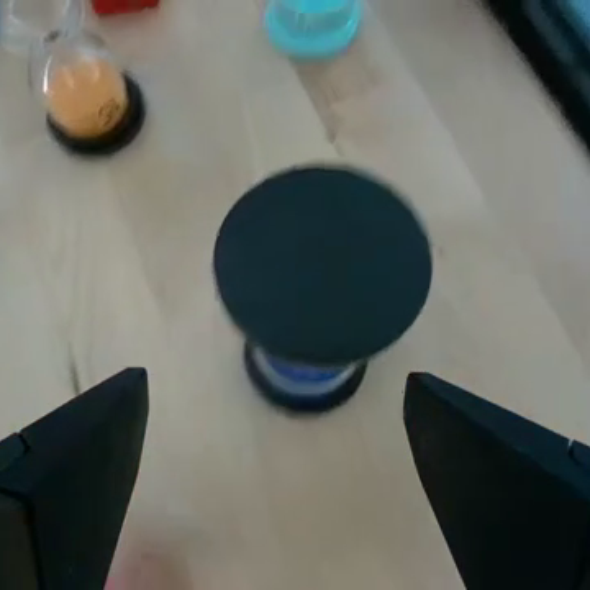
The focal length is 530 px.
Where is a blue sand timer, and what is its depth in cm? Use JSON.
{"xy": [320, 33], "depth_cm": 23.7}
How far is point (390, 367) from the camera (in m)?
0.20
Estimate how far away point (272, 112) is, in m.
0.24
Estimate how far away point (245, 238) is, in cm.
11.7
